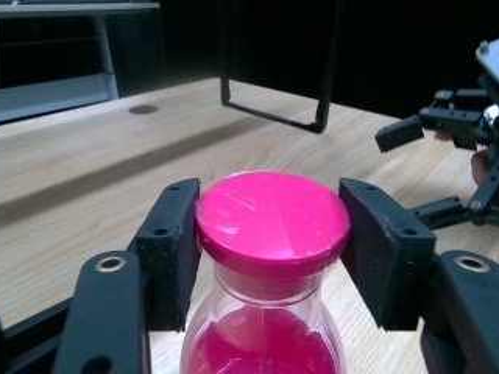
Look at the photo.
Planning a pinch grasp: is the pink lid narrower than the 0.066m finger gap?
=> Yes.
